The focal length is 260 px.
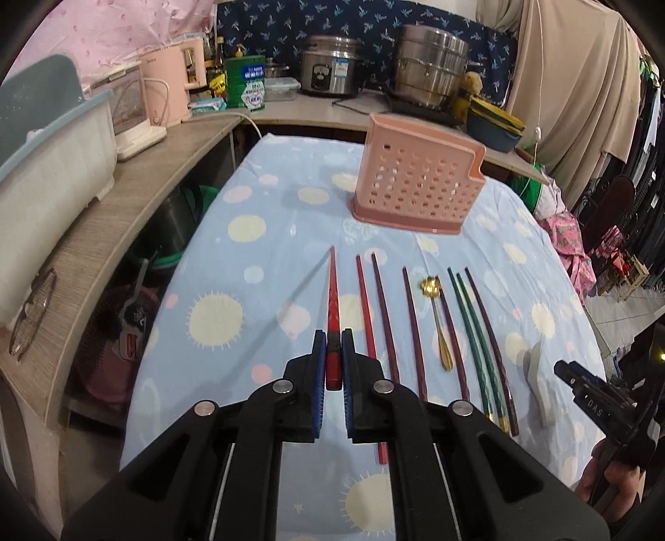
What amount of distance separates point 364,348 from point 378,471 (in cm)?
12.4

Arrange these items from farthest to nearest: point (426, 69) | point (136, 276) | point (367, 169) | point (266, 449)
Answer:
point (426, 69), point (136, 276), point (367, 169), point (266, 449)

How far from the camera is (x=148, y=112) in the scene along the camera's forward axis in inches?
16.18

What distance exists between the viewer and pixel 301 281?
28.7 centimetres

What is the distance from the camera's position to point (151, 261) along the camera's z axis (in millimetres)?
474

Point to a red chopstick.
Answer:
[332,291]

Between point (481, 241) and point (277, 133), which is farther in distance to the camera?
point (277, 133)

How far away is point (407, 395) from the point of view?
0.228 feet

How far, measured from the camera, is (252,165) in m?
0.437

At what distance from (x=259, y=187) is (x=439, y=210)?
280 millimetres

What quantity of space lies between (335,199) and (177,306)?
0.271 m

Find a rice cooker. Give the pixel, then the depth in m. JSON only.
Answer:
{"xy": [330, 77], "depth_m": 0.733}

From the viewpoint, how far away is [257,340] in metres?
0.236

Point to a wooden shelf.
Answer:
[104,232]

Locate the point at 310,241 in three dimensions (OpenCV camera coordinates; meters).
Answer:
(-0.029, -0.036, 0.326)

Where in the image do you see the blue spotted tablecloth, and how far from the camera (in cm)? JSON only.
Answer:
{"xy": [258, 266], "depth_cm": 29.3}

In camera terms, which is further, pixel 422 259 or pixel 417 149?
pixel 422 259

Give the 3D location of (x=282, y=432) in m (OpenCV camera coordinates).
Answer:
(-0.014, 0.046, 0.061)

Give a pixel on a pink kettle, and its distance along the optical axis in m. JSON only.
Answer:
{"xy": [170, 87], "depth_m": 0.424}

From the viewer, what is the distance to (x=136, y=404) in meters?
0.171

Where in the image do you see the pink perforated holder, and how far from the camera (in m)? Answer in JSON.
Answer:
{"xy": [415, 187], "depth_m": 0.317}

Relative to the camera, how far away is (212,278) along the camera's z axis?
0.899 ft

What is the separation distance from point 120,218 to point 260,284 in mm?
236
